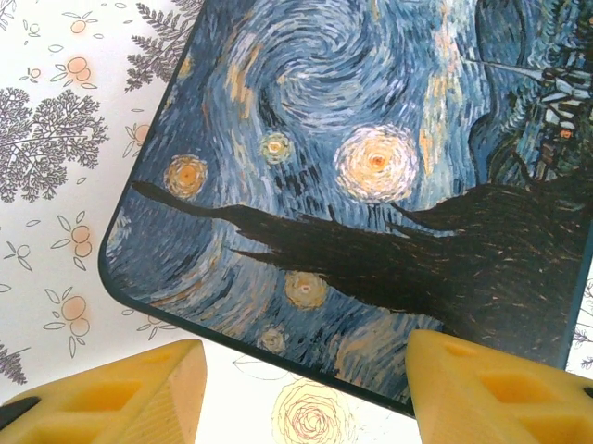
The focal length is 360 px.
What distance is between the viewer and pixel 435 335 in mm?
88

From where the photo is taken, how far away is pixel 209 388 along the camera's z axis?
16.7cm

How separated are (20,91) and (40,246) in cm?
9.1

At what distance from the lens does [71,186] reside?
0.19m

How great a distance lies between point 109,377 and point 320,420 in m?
0.12

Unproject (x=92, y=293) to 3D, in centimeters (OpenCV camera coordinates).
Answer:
(-10.4, 3.6, 17.9)

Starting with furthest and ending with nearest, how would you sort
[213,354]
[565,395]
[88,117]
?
1. [88,117]
2. [213,354]
3. [565,395]

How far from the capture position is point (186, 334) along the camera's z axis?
0.17 m

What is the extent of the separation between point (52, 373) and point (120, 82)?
0.505 feet

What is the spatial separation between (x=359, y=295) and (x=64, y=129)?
18.8 centimetres

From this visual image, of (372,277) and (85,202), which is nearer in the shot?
(372,277)

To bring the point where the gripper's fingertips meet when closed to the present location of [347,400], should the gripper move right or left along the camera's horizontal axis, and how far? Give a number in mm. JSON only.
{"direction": "right", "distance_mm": 20}

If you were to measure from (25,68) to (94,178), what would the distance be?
81 mm

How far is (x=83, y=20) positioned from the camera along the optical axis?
20.5 centimetres

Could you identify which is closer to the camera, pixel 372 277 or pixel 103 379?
pixel 103 379

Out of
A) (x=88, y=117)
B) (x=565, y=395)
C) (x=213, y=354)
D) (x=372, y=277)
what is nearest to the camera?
(x=565, y=395)

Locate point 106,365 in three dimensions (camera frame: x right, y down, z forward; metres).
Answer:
(-0.041, 0.030, 0.076)

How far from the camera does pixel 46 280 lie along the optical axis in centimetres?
18.2

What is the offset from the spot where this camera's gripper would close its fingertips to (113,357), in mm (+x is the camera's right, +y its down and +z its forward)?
(-92, 31, 79)

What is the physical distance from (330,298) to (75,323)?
14.5cm

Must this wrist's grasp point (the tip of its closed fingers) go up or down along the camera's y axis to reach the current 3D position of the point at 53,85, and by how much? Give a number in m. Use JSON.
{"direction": "up", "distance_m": 0.111}

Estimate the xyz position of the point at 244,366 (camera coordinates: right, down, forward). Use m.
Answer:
(-0.026, 0.067, 0.167)

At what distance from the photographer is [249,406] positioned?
16.4 cm

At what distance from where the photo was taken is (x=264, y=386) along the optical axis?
16.5cm

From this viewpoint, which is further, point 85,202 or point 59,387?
point 85,202

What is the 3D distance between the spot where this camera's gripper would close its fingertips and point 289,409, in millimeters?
86

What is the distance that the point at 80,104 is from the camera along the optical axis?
0.20m
